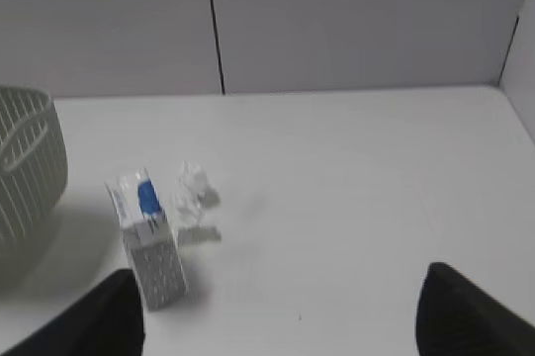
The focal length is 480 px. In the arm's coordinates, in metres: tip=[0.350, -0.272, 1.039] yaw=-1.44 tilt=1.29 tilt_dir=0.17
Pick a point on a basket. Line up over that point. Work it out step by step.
Basket: at (19, 168)
Spot straight below the gripper: below the picture
Error right in the picture ≈ -0.220 m
Error up in the picture ≈ 0.243 m
Picture right, in the arm's axes = (cos(yaw), sin(yaw)) = (cos(-1.44), sin(-1.44)) = (0.130, -0.991)
Picture up, in the arm's axes = (-sin(yaw), cos(yaw)) = (0.991, 0.130)
Move = error right × picture right + error up × picture up = -0.220 × (0.130, -0.991) + 0.243 × (0.991, 0.130) = (0.212, 0.250) m
New position = tip + move = (0.350, -0.272) + (0.212, 0.250) = (0.562, -0.022) m
Distance to move = √(0.212² + 0.250²) = 0.328 m
Lined up to begin with (within 0.02 m)? 0.328 ≥ 0.02, so no
